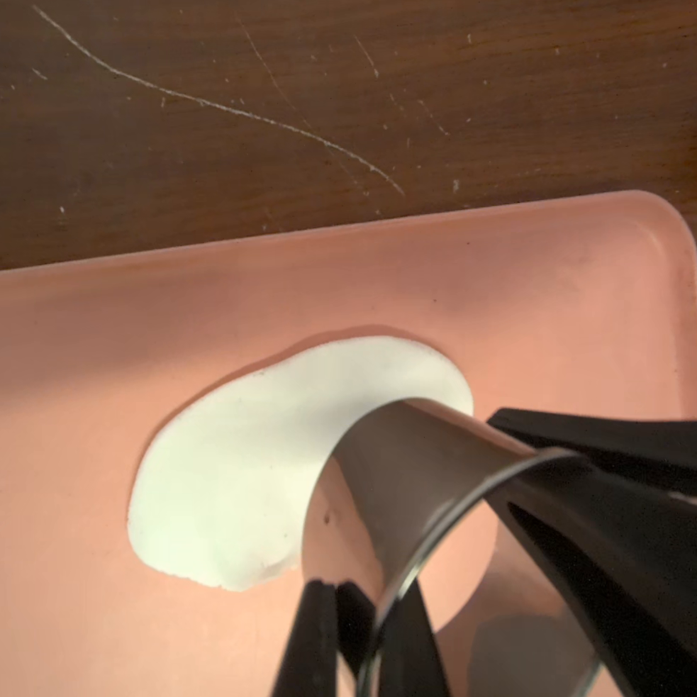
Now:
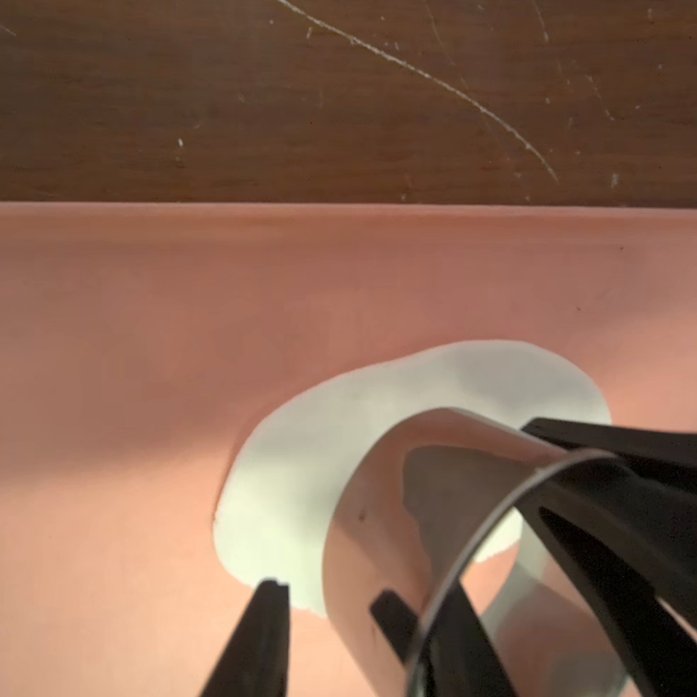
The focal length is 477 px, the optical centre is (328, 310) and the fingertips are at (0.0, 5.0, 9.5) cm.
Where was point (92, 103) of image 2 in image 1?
out of view
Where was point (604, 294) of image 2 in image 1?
[457, 285]
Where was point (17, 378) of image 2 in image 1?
out of view
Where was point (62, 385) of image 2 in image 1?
out of view
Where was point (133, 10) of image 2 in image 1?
[8, 107]
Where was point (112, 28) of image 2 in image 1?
out of view
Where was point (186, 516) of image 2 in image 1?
[102, 520]
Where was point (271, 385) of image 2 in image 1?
[164, 402]
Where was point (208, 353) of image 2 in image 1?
[105, 382]
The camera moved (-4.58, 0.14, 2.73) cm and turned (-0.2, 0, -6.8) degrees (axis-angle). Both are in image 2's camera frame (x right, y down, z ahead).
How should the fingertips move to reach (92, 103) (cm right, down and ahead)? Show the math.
Match in image 1: out of view, so can't triangulate
Depth ≈ 13.4 cm
Right of the camera ≈ -6.7 cm
Down from the camera ≈ -5.5 cm
From the fingertips = (right, down, depth) - fingertips = (-6.7, -5.5, 13.4) - (0.0, 5.0, 9.5) = (-6.7, -10.5, 3.9) cm
Between the fingers? no
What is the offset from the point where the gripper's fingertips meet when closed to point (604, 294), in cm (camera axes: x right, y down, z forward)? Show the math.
Match in image 1: (457, 285)
Lens distortion: small
Corrected for the turn = (457, 285) rotated by (0.2, 0, 6.8) degrees = (459, 299)
Parallax in x = 459 - 604 = -145 px
Pixels from centre = 459 - 328 = 131 px
Depth = (focal length × move right - pixels from centre × move ahead) / parallax = (477 × (-4.58) - 131 × 2.73) / (-145) = (-2184.66 - 357.63) / (-145) = -2542.29 / (-145) = 17.5 cm
Right of the camera = (x - centre x) × depth / focal length = (604 - 328) × 17.5 / 477 = 10.1 cm
Down from the camera = (y - centre y) × depth / focal length = (294 - 310) × 17.5 / 477 = -0.6 cm
From the fingertips = (right, down, depth) - fingertips = (10.1, -0.6, 17.5) - (0.0, 5.0, 9.5) = (10.1, -5.6, 8.0) cm
Between the fingers? no
